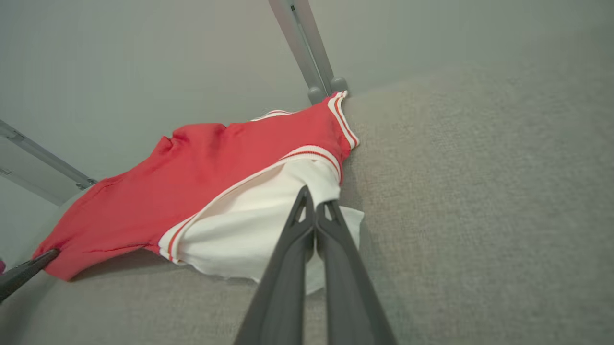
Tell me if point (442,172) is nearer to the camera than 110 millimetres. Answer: no
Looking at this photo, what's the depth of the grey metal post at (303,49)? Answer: Roughly 552 millimetres from the viewpoint.
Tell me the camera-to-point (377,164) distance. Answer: Estimated at 198 millimetres.
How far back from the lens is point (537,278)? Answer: Maybe 115 millimetres.
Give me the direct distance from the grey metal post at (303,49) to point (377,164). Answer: Roughly 456 millimetres in a straight line.
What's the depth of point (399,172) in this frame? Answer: It's 186 millimetres away.
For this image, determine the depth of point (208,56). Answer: 561 millimetres.
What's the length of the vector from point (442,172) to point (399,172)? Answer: Roughly 30 millimetres in a straight line.
